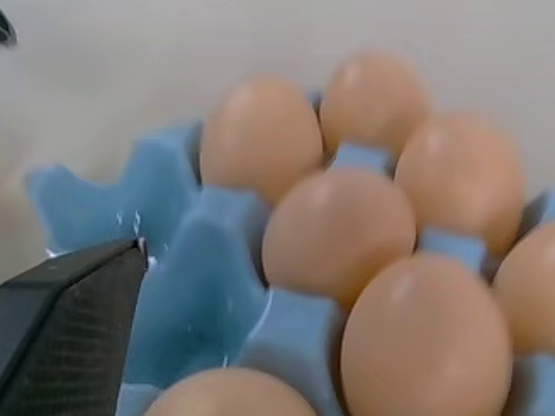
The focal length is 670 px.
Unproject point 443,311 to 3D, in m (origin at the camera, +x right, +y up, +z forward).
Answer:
(0.039, -0.024, 0.153)

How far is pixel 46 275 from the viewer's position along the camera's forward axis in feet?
0.270

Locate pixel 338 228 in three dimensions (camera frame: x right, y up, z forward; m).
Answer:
(0.017, -0.006, 0.179)

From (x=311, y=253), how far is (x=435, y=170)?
4.8 centimetres

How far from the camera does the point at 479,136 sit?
0.667 feet

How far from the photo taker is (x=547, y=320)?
0.550 ft

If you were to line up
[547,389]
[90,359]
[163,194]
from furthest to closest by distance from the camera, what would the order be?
[163,194]
[547,389]
[90,359]

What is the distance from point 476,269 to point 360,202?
3.9 cm

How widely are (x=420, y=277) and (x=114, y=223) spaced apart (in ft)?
0.350

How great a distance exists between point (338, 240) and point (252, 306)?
32mm

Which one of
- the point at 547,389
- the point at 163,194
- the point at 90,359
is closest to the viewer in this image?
the point at 90,359

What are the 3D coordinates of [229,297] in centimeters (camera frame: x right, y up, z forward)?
(-1.3, -2.6, 19.8)

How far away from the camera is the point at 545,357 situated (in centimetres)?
16.1

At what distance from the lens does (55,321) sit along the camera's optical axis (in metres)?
0.073

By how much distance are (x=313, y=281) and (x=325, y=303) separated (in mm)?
11

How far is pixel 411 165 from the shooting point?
0.201 m

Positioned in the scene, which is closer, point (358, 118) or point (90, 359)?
point (90, 359)

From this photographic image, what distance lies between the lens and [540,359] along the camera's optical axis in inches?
6.31

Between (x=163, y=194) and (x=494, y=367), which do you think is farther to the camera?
(x=163, y=194)

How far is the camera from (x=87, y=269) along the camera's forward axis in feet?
0.281

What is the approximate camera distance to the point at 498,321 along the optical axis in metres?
0.158

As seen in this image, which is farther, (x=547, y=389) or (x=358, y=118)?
(x=358, y=118)

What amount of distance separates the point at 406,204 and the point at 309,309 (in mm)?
42
